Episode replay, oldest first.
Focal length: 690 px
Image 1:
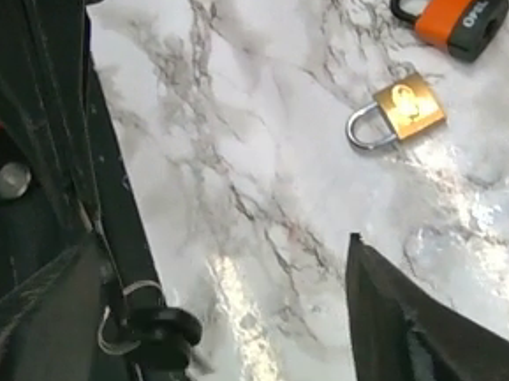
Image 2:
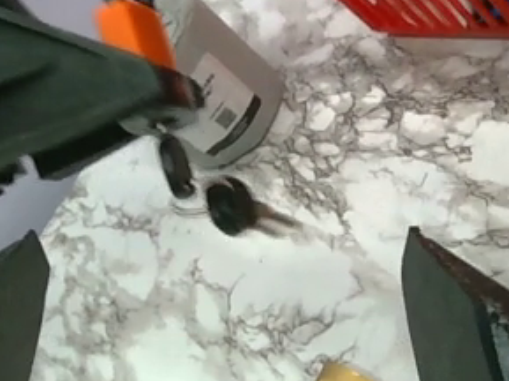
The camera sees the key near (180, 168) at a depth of 248 mm.
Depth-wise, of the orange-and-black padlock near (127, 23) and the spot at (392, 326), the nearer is the orange-and-black padlock near (127, 23).
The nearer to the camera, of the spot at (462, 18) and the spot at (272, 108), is the spot at (462, 18).
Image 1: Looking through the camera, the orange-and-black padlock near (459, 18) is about 416 mm away.
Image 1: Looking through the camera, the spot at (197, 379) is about 413 mm away.
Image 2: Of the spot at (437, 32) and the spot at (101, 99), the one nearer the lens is the spot at (101, 99).
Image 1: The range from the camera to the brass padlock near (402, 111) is 420 mm.
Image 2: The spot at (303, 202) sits 495 mm from the camera.
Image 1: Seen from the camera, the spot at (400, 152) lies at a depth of 423 mm.
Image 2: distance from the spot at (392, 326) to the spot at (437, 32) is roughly 211 mm
